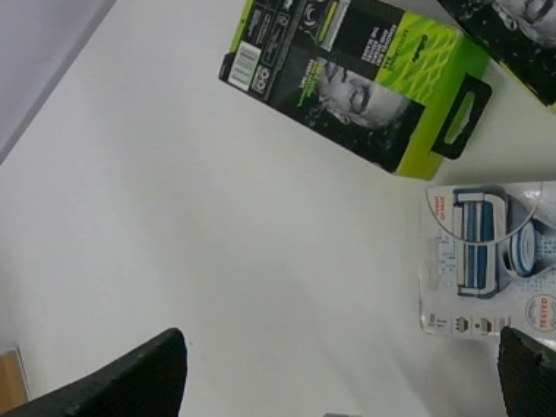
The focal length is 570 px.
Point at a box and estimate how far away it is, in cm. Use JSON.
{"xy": [382, 78], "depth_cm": 37.0}
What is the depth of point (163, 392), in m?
0.130
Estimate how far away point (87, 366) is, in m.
0.655
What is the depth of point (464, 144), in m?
0.382
